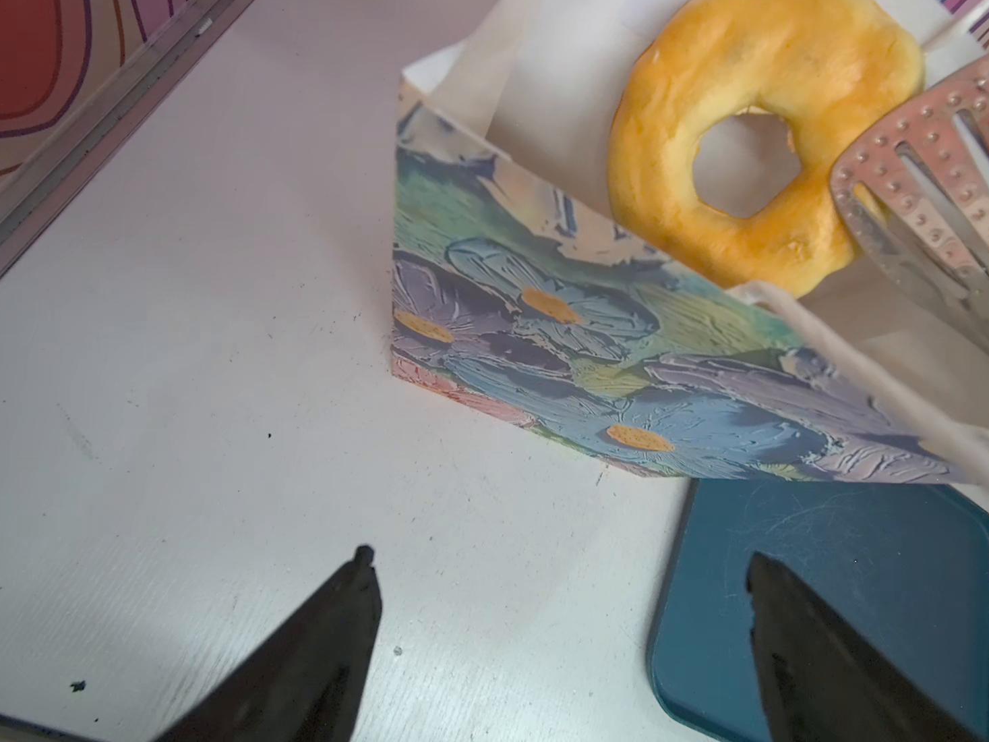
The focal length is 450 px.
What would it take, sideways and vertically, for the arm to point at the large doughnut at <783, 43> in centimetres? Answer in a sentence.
Shift 6.8 cm to the right and 9.9 cm up.
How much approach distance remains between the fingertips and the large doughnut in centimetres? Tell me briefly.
Still 9.7 cm.
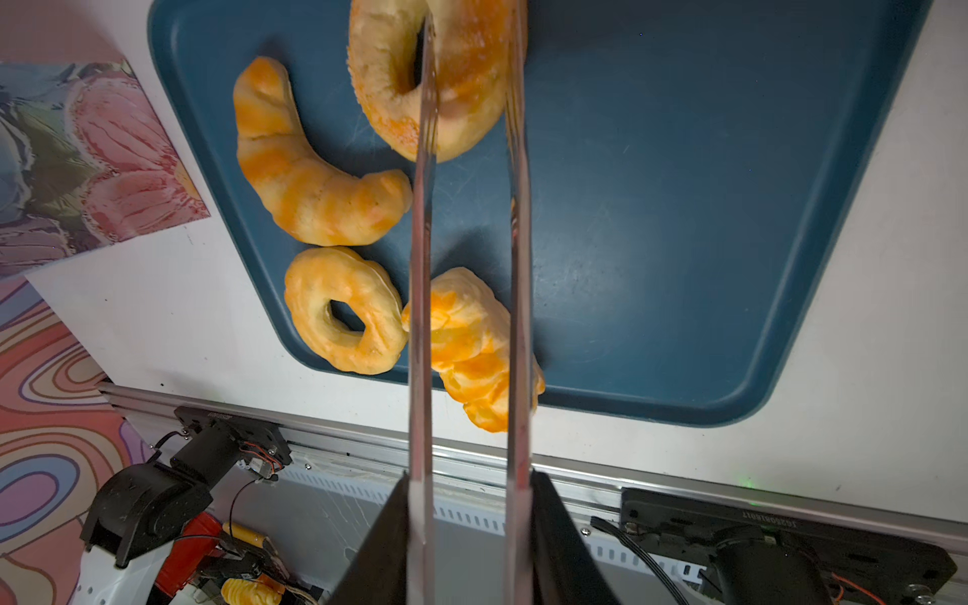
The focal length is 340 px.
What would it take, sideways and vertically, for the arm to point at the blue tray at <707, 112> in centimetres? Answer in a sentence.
Shift 11.0 cm to the right and 9.2 cm up.
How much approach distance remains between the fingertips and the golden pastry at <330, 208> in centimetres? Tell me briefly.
Still 14.1 cm.
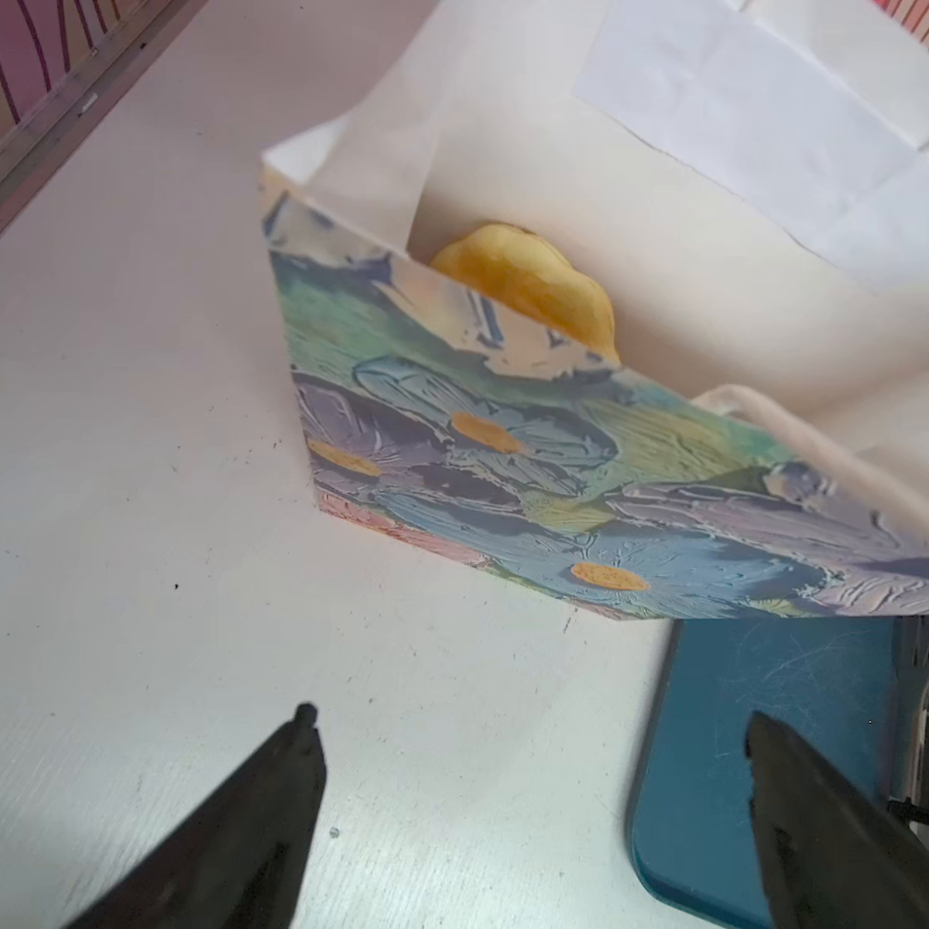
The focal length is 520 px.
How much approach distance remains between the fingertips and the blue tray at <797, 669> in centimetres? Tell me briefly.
Still 21.9 cm.
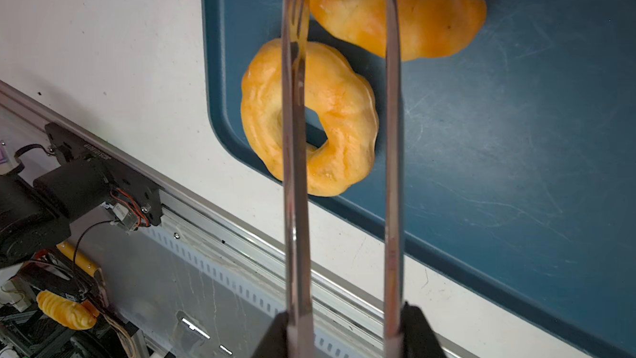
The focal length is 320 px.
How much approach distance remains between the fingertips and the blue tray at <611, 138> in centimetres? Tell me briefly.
Still 8.5 cm.
